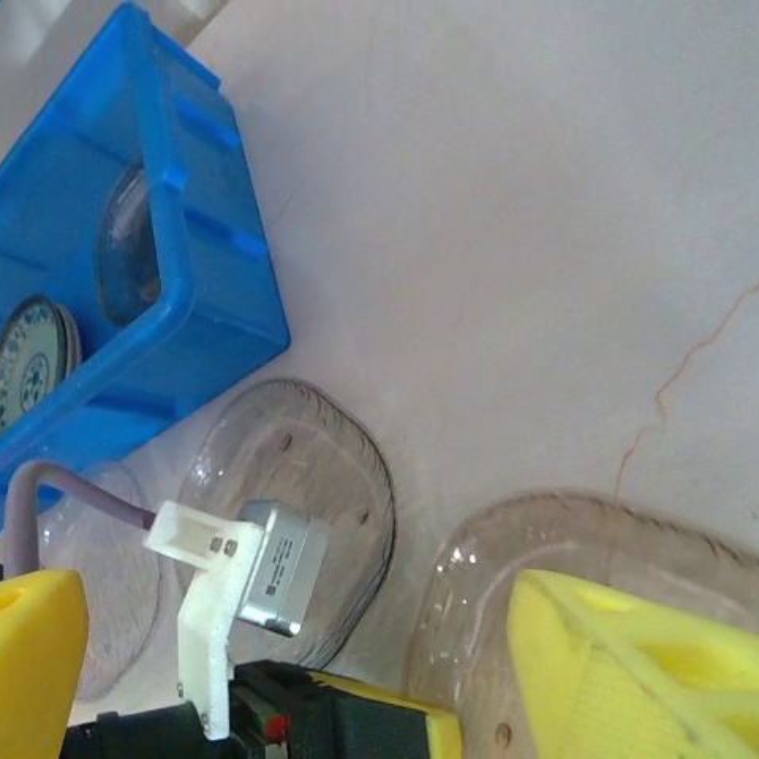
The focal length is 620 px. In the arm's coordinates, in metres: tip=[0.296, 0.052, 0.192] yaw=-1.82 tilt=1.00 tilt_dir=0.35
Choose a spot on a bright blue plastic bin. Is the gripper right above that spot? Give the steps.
Bright blue plastic bin: at (136, 98)
Where the gripper would land: (625, 587)
Error right in the image: about -0.191 m
Error up in the image: about 0.258 m
Image right, in the arm's axes = (cos(yaw), sin(yaw)) = (cos(-1.82), sin(-1.82)) = (-0.247, -0.969)
Image up, in the arm's axes = (-sin(yaw), cos(yaw)) = (0.969, -0.247)
Move = error right * image right + error up * image up = -0.191 * (-0.247, -0.969) + 0.258 * (0.969, -0.247) = (0.297, 0.121) m
Target = tip + move = (0.296, 0.052) + (0.297, 0.121) = (0.593, 0.173) m
Distance to move = sqrt(0.297^2 + 0.121^2) = 0.321 m
Lined up (within 0.02 m)? 0.321 >= 0.02, so no
